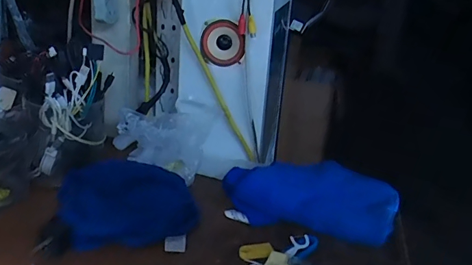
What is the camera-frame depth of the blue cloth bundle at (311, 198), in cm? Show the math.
Edges: (222, 181), (398, 210)
Actual span parallel to the image plane ≈ 24.2 cm
Span in pixels = √((398 - 222)² + (210 - 181)²) = 178 px
Focal length ≈ 420 px
Distance = focal length · actual span / span in pixels = 420 · 24.2 / 178 = 57.1 cm
